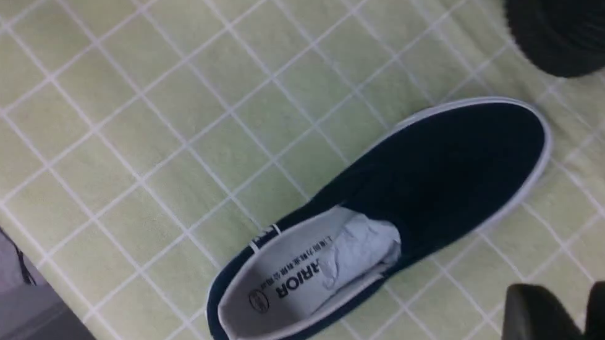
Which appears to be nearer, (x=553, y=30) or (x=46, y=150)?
(x=553, y=30)

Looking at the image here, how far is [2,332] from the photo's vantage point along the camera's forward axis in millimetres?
722

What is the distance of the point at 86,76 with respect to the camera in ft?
1.359

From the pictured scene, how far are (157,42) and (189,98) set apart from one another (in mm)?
47

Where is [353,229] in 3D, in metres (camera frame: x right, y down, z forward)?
(0.034, 0.040, 0.373)

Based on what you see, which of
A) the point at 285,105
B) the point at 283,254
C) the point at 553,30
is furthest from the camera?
the point at 285,105

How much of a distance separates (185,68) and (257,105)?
0.189 feet

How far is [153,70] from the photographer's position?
1.368ft

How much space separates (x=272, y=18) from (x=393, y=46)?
93 mm

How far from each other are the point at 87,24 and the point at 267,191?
0.175 m

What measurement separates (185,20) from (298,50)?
0.279 feet

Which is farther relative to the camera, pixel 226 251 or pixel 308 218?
pixel 226 251

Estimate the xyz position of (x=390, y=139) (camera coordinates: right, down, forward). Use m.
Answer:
(0.061, -0.022, 0.387)

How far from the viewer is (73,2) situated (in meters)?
0.422

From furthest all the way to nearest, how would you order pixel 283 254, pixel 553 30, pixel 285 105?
1. pixel 285 105
2. pixel 283 254
3. pixel 553 30

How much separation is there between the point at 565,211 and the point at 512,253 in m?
0.053

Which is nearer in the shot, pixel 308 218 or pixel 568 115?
pixel 308 218

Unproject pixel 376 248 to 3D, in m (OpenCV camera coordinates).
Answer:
(0.048, 0.052, 0.363)

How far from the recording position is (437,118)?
387 millimetres

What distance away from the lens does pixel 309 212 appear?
1.126ft

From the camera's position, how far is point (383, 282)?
0.343m

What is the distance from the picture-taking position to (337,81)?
42.3cm

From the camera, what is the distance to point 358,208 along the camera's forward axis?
13.56 inches
